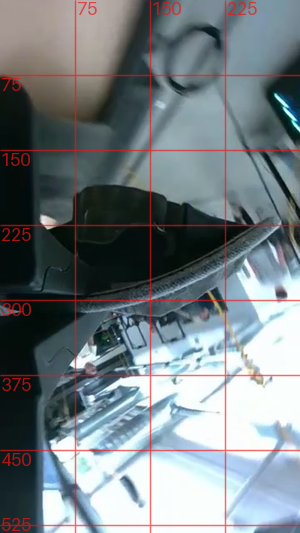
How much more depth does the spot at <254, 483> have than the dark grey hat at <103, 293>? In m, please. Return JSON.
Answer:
{"answer_m": 2.70}
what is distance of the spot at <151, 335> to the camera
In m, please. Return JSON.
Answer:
{"answer_m": 4.89}
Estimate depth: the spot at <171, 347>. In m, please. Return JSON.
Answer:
{"answer_m": 4.81}
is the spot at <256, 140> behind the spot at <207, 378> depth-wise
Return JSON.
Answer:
{"answer": false}
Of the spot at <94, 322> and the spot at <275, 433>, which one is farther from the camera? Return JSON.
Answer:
{"answer": "spot at <275, 433>"}
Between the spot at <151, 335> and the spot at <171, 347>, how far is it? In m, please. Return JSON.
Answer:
{"answer_m": 0.42}
